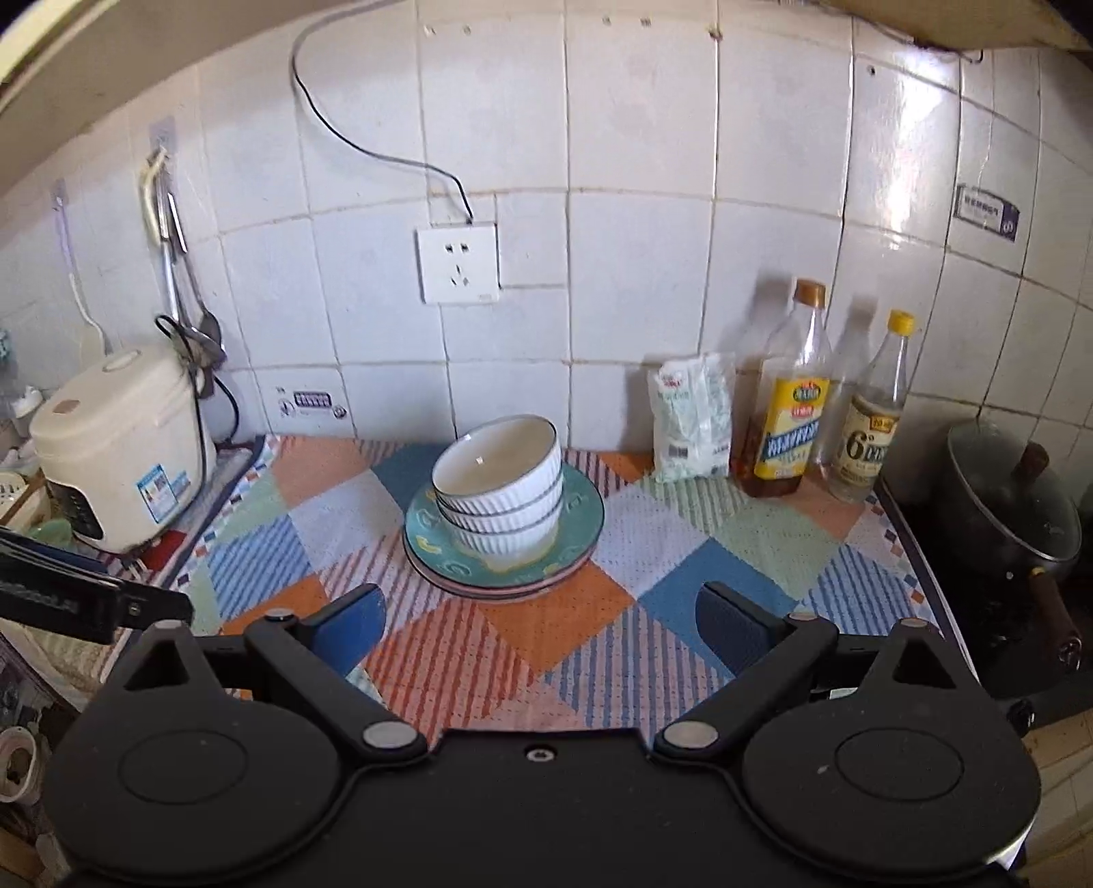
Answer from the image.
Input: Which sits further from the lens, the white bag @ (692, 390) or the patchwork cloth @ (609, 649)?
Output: white bag
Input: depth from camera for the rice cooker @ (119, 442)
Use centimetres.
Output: 44.0
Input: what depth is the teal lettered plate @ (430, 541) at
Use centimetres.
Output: 49.9
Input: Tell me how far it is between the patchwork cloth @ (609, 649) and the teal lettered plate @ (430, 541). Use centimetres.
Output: 20.5
